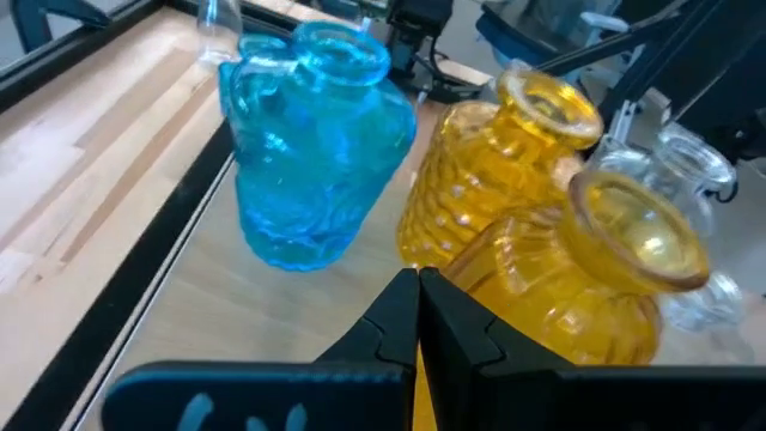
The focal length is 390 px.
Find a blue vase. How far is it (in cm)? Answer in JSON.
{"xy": [314, 143], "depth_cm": 12.7}
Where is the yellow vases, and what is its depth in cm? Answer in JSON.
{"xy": [563, 250], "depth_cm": 10.8}
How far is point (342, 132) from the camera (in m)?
0.127
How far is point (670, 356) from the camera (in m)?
0.222
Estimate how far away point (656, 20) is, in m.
0.537
